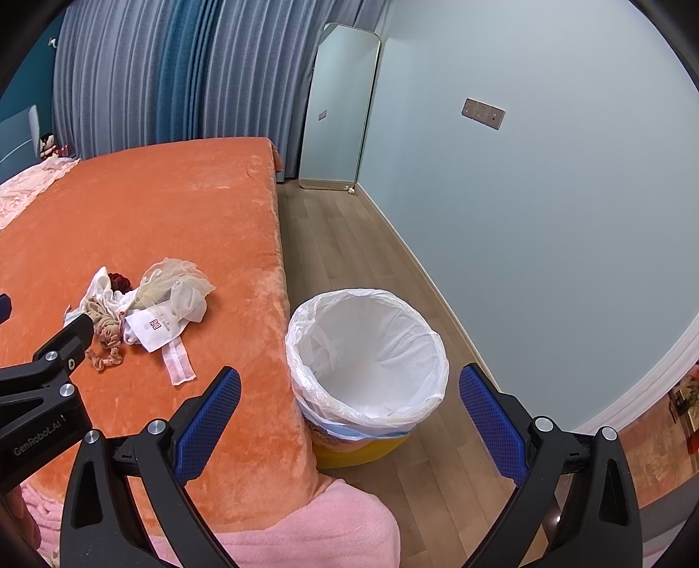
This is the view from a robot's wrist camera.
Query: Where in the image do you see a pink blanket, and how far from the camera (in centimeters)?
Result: 306,524, 22.1 cm
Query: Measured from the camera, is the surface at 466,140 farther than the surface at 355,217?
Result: Nope.
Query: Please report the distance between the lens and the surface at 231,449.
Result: Roughly 26.9 cm.
